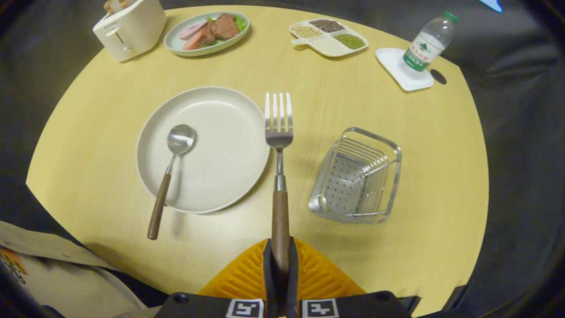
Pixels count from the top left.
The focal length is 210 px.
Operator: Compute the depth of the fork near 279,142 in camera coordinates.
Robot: ~16.9 centimeters.
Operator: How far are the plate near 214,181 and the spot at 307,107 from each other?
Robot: ~19.9 centimeters.
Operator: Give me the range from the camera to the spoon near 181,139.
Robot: ~29.2 centimeters.
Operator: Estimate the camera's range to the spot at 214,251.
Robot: ~25.5 centimeters.
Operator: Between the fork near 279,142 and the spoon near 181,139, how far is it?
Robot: ~19.5 centimeters.
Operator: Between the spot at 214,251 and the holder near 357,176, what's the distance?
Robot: ~24.0 centimeters.
